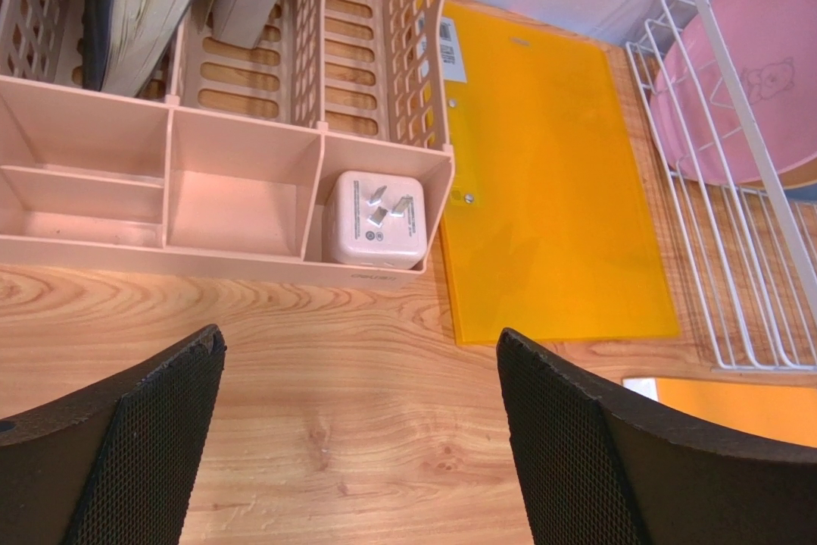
If you flipped this picture across its vertical axis, on which side of the white power adapter would the yellow folder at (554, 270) be: left or right?
left
If a reach ended at the yellow folder instead of the white power adapter, which way must the arm go to fix it, right or left?
left
